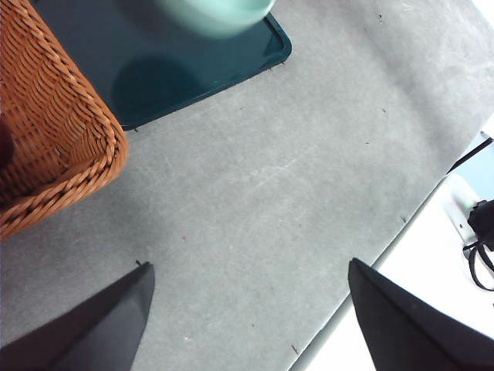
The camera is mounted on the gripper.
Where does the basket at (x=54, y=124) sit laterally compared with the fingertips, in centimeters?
Left: 15.5 cm.
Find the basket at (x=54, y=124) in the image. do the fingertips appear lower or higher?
Lower.
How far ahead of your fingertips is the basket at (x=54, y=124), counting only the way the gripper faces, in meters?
0.168 m.
